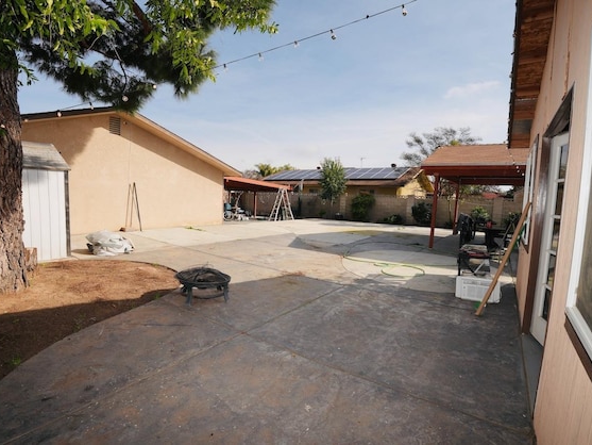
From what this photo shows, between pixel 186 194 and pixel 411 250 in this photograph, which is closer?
pixel 411 250

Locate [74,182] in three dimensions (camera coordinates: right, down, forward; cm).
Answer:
(-745, -134, 1066)

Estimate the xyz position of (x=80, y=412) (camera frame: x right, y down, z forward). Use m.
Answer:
(-1.58, 1.39, 2.32)

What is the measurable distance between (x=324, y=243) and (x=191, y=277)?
6902 millimetres

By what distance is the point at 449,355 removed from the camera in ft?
10.9

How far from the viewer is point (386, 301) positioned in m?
4.95

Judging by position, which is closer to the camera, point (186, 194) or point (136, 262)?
point (136, 262)

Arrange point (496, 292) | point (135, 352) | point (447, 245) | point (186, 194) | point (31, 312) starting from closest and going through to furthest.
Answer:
point (135, 352), point (31, 312), point (496, 292), point (447, 245), point (186, 194)

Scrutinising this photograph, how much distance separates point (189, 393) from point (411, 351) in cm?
223

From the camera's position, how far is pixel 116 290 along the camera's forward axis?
16.3 ft

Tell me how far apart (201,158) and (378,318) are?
12439 millimetres

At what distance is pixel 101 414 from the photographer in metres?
2.29

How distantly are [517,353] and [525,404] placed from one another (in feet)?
3.24

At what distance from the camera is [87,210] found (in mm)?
11007

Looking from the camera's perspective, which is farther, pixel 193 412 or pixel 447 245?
pixel 447 245

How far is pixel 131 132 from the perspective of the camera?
12.1 meters

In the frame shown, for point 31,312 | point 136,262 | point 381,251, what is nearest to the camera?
point 31,312

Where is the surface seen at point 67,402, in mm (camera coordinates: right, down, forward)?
(-1748, 1378, 2420)

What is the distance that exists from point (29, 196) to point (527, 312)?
348 inches

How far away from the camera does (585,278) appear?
1.50 meters

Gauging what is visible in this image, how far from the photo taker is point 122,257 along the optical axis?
7567 mm

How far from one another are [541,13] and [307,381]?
15.0ft

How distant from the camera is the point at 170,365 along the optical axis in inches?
117
